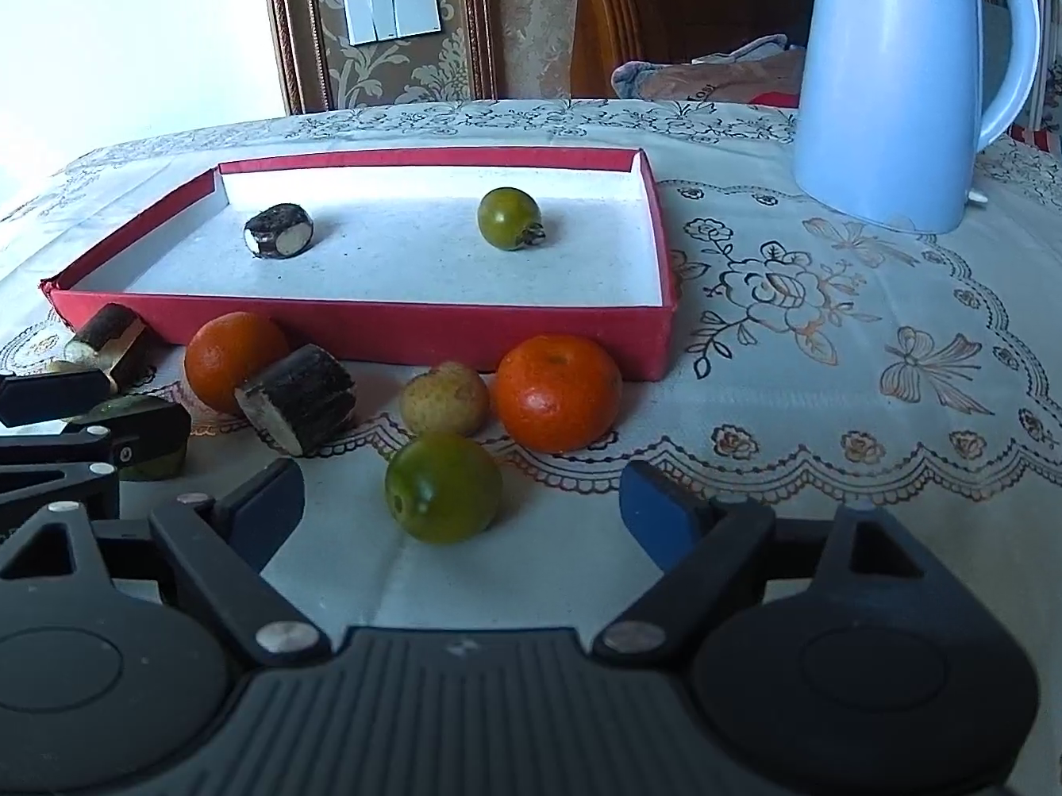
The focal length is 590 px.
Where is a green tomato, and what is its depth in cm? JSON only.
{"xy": [440, 481], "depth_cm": 16.3}
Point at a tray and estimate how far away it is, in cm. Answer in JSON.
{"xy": [397, 281], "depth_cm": 30.3}
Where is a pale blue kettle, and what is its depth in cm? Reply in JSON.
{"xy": [895, 123], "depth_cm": 29.8}
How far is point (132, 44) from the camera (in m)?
0.781
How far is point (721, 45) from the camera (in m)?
1.267
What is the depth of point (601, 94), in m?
1.176
